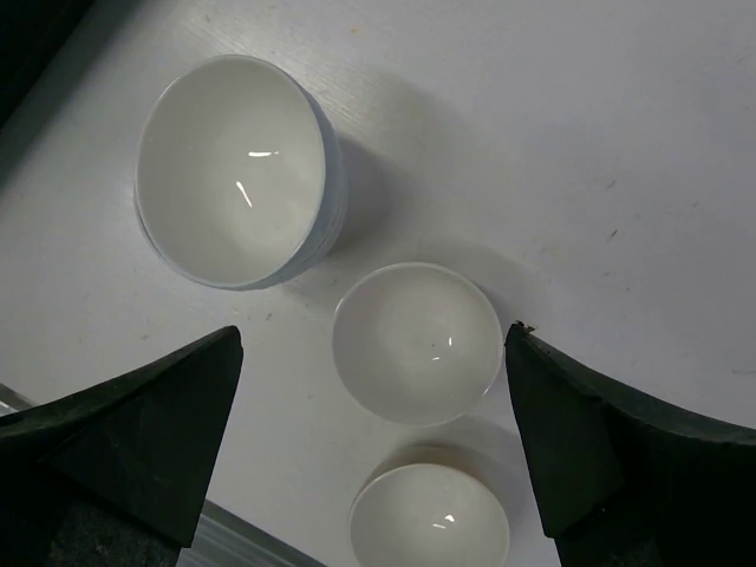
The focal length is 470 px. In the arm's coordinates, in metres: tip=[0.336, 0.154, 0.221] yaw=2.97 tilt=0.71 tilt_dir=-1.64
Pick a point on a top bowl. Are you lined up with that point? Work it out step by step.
Top bowl: at (229, 191)
Spot straight below the gripper: (401, 268)
Offset right in the image ~ -0.113 m
Offset up in the image ~ 0.049 m
Image right, in the arm's axes = (cos(yaw), sin(yaw)) = (cos(2.97), sin(2.97)) = (-0.985, 0.171)
Image up, in the arm's axes = (-sin(yaw), cos(yaw)) = (-0.171, -0.985)
Move = offset right * image right + offset up * image up = -0.113 * (-0.985, 0.171) + 0.049 * (-0.171, -0.985) = (0.103, -0.068) m
New position = tip + move = (0.336, 0.154) + (0.103, -0.068) = (0.439, 0.086) m
Distance to move = sqrt(0.103**2 + (-0.068)**2) = 0.123 m
Lined up (within 0.02 m)? 0.123 >= 0.02, so no
